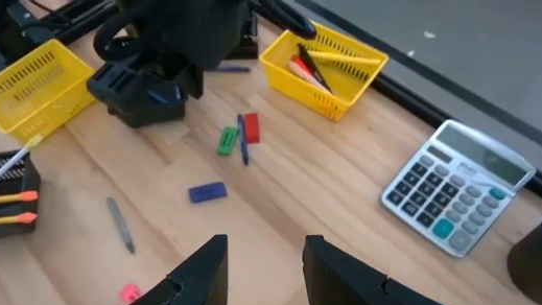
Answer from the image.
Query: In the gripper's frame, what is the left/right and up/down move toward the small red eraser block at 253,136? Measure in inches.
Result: It's 0.5 inches right and 1.8 inches down in the gripper's frame.
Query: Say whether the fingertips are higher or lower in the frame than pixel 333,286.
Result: The fingertips are higher in the frame.
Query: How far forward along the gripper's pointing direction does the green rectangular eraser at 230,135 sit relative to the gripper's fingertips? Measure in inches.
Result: 15.7 inches from the fingertips.
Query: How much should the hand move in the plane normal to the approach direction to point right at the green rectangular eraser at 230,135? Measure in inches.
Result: Move 0.8 inches left and 1.7 inches down.
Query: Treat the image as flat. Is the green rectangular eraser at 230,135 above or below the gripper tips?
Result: In the image, the green rectangular eraser at 230,135 is above the gripper tips.
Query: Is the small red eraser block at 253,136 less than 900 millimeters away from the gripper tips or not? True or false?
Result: True
